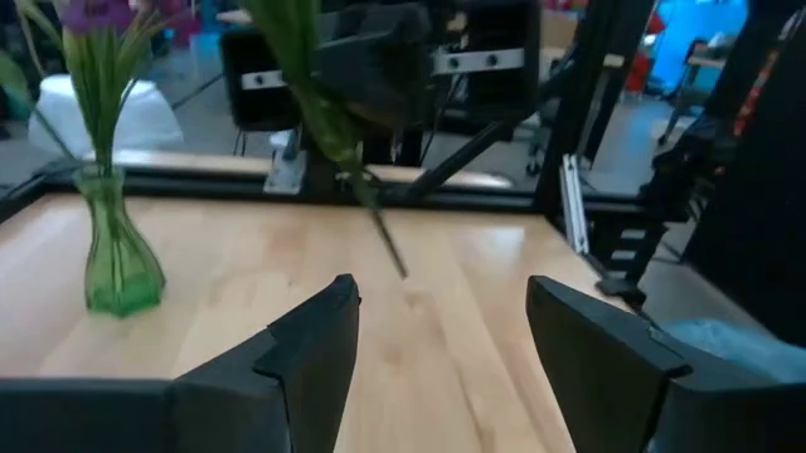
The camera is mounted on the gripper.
Determine the left-right offset of the purple flower at [88, 19] from the fingertips. [cm]
left 22
Current distance from fingertips to the green vase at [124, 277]? [cm] Leave out the unit.
37
Self-check: in my camera frame, up or down to aim at the purple flower at [88, 19]?
up
Along the approach direction, how far is the purple flower at [88, 19] past the fingertips? [cm] Leave out the unit.
21
